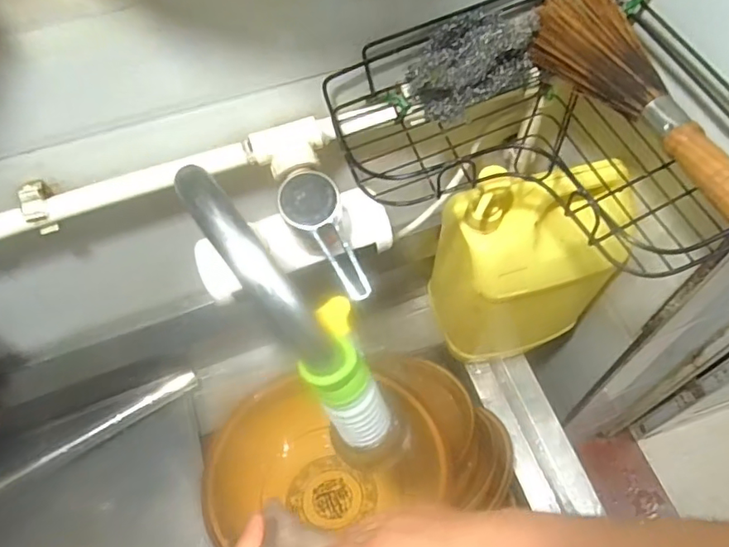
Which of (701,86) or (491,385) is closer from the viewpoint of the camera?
(701,86)

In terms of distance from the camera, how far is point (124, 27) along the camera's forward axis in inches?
15.23

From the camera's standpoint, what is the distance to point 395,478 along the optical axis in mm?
533

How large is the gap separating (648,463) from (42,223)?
55.35 inches

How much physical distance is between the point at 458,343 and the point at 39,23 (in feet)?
1.692

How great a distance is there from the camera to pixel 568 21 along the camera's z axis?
0.431 meters

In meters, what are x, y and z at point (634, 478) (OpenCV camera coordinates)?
(0.662, 0.502, 1.280)

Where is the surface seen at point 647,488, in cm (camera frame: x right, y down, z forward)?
(69.5, 52.7, 127.9)

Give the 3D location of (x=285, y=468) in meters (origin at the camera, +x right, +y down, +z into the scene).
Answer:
(-0.074, 0.192, 0.550)

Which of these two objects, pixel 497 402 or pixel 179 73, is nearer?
pixel 179 73

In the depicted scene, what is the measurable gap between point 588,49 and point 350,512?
1.508 feet

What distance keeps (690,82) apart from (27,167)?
533 millimetres

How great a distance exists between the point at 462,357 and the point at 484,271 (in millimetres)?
200

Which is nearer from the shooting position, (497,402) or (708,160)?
(708,160)

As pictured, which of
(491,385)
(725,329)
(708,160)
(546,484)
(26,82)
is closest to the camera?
(708,160)

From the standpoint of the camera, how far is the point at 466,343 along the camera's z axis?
0.678m

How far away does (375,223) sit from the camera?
1.460 ft

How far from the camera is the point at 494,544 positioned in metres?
0.377

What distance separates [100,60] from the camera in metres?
0.403

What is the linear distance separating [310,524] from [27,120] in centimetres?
40.3

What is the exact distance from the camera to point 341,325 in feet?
0.887

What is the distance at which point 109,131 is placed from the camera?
461 millimetres

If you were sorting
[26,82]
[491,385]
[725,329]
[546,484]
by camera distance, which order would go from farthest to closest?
[725,329], [491,385], [546,484], [26,82]
